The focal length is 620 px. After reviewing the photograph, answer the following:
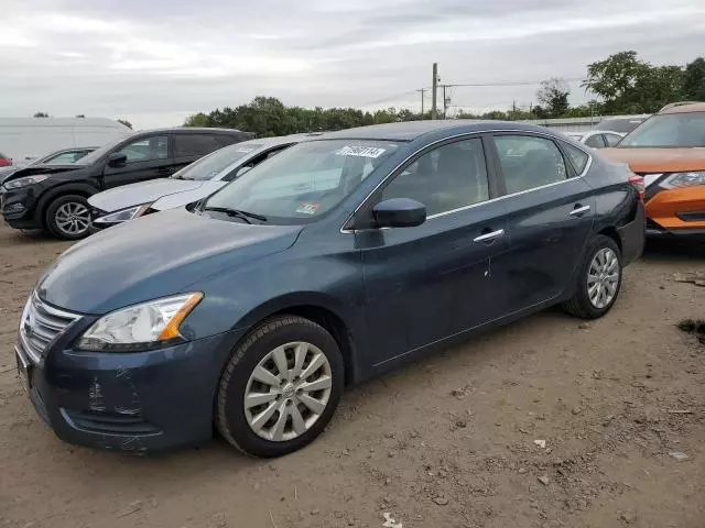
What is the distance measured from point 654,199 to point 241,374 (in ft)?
17.1

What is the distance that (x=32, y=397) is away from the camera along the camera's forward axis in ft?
9.88

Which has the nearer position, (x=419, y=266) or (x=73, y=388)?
(x=73, y=388)

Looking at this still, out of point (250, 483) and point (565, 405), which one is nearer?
point (250, 483)

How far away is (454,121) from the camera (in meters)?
4.35

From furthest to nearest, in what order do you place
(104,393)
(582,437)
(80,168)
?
(80,168) → (582,437) → (104,393)

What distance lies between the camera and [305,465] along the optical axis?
3074 mm

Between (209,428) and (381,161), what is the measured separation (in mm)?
1779

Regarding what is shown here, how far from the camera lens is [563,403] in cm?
364

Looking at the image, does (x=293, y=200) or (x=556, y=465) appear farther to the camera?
(x=293, y=200)

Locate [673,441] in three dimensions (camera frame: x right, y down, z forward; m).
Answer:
(1.65, 0.91, 3.20)

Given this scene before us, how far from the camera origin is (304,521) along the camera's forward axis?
2666 mm

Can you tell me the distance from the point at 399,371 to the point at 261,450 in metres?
1.36

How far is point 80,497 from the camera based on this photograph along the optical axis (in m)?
2.89

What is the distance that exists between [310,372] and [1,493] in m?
1.55

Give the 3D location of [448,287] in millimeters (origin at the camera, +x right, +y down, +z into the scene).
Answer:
(573, 141, 3697)

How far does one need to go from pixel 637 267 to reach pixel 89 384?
572cm

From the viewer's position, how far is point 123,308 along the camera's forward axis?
277 cm

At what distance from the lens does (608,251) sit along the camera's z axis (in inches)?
193

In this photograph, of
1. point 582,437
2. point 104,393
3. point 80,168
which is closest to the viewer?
point 104,393

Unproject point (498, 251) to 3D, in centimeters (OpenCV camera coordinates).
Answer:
(93, -8, 396)

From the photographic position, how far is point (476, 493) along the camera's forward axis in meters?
2.81

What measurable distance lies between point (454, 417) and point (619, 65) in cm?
4490
